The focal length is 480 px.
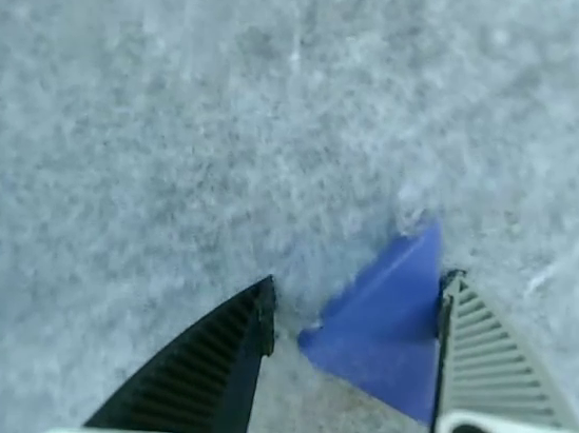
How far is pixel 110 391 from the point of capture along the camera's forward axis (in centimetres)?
13.0

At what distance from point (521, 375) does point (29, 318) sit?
0.110m

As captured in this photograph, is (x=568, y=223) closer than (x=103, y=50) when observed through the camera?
No

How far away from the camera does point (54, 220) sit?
0.104 metres

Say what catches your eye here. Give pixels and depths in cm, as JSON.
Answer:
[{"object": "blue triangle", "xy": [384, 326], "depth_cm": 11.5}]

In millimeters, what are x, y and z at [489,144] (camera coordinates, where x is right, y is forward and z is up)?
(42, 98, 15)

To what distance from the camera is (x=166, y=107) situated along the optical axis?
9.3 cm

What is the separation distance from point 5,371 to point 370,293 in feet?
0.317

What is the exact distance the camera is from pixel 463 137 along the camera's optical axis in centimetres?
9.8

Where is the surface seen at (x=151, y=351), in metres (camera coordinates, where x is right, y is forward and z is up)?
(-0.035, 0.123, -0.035)

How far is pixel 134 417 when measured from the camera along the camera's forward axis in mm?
82

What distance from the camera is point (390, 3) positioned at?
8.5 centimetres

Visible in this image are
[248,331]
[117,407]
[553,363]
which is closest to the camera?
[117,407]

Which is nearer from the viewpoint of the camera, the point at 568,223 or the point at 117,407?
the point at 117,407

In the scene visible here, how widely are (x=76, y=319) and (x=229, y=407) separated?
4.9cm

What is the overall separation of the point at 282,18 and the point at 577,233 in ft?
0.267

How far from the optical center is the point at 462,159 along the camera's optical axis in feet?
0.328

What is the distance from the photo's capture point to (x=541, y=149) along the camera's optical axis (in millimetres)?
99
